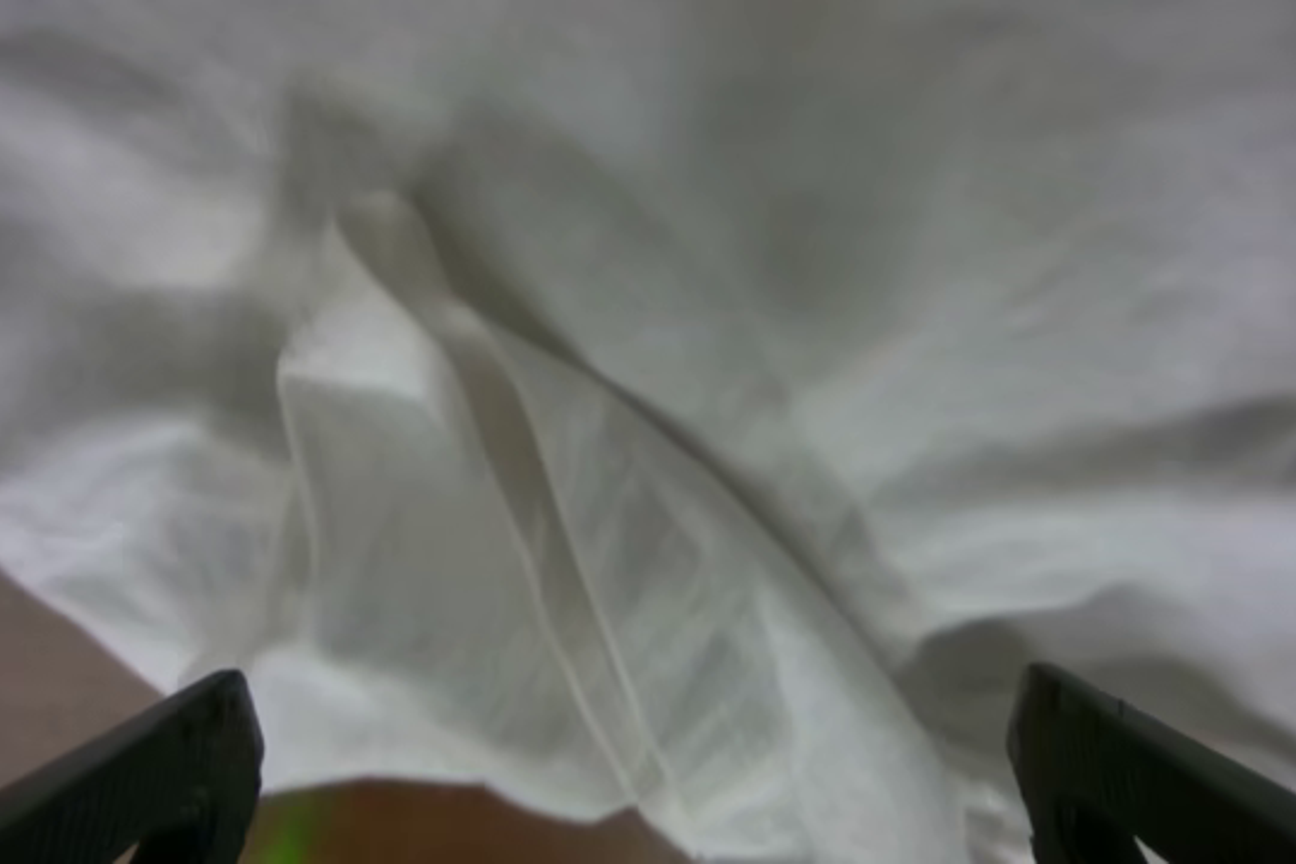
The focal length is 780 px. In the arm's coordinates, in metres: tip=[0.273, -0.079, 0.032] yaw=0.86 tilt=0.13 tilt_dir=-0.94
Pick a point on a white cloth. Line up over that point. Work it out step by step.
White cloth: pixel (625, 380)
Spot straight below the gripper: (642, 531)
Offset right in the picture ≈ -0.003 m
Offset up in the picture ≈ 0.022 m
Picture right, in the arm's axes = (cos(yaw), sin(yaw)) = (cos(0.86), sin(0.86)) = (0.652, 0.758)
Picture up, in the arm's axes = (-sin(yaw), cos(yaw)) = (-0.758, 0.652)
Move = offset right × picture right + offset up × picture up = -0.003 × (0.652, 0.758) + 0.022 × (-0.758, 0.652) = (-0.019, 0.012) m
New position = tip + move = (0.273, -0.079) + (-0.019, 0.012) = (0.254, -0.067) m
Distance to move = √((-0.019)² + 0.012²) = 0.022 m
Already lined up (within 0.02 m)? 0.022 ≥ 0.02, so no
